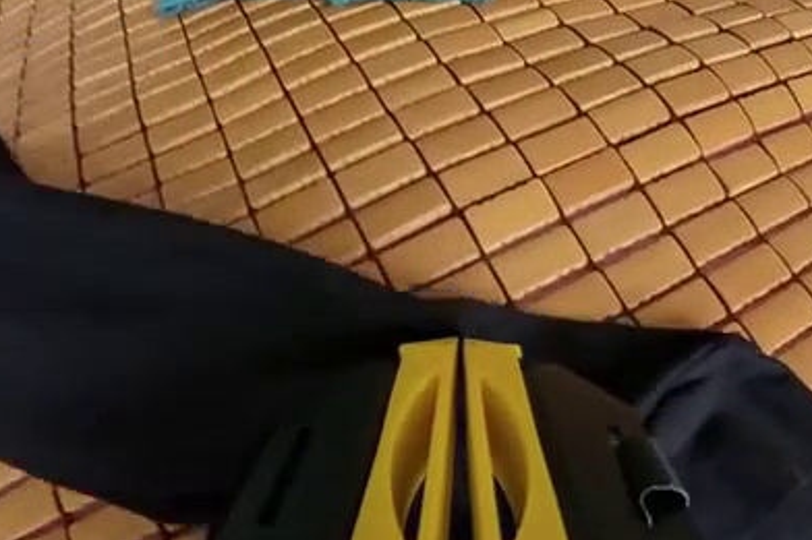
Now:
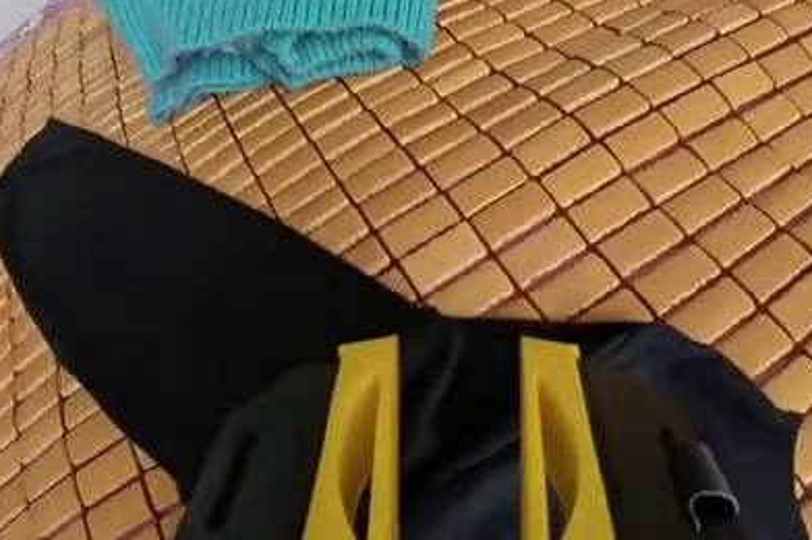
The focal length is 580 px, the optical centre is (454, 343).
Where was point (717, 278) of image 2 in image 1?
[788, 282]
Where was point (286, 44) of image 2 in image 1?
out of view
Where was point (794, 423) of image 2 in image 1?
out of view
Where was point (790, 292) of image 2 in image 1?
out of view
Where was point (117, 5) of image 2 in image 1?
out of view
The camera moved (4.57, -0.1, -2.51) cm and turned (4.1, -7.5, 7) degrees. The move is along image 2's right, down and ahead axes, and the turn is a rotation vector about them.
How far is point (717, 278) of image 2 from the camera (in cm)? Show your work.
Match in image 1: (788, 282)
Lens distortion: too large to triangulate
Estimated depth ≈ 20.1 cm
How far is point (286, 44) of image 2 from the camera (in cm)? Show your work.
Match in image 1: out of view, so can't triangulate
Estimated depth ≈ 26.4 cm
